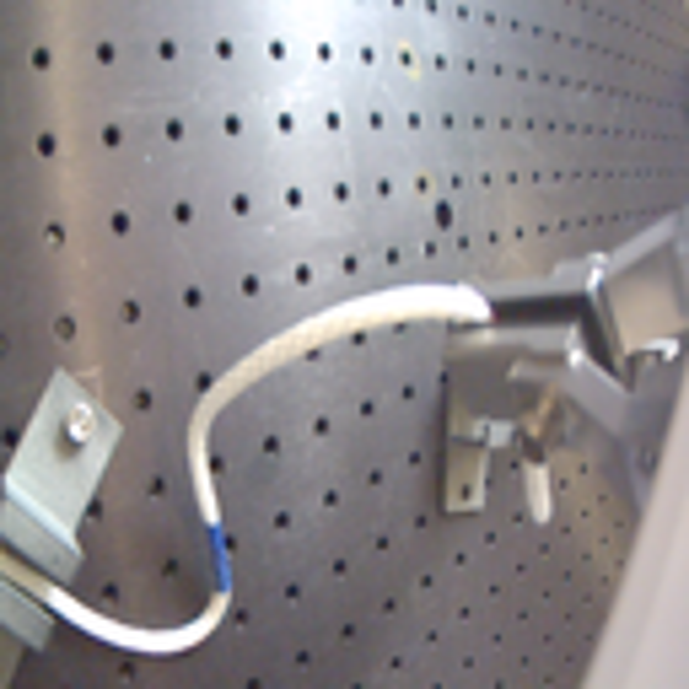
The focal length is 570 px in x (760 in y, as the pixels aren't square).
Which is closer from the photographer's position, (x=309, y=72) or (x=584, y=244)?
(x=309, y=72)

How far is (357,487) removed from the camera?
24.9 cm

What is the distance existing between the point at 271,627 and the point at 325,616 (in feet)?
0.087

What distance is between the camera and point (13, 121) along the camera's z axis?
166 mm

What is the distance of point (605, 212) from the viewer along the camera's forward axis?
1.245ft

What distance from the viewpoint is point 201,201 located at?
0.208 meters

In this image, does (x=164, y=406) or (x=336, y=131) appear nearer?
(x=164, y=406)

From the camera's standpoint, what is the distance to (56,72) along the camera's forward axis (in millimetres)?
174

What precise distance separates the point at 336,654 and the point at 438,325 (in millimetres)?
128

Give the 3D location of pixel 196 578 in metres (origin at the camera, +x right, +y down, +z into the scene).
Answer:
(-0.059, 0.066, 0.205)

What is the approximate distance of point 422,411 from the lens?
0.890 ft

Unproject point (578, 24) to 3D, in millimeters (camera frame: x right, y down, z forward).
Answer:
(169, -180, 369)

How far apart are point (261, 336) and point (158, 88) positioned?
0.083 meters

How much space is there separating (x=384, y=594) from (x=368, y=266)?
115mm

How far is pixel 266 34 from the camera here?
0.733ft

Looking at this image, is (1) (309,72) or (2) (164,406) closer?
(2) (164,406)

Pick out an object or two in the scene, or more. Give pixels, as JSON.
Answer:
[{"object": "cable", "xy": [298, 352]}]

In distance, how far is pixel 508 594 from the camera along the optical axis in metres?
0.311
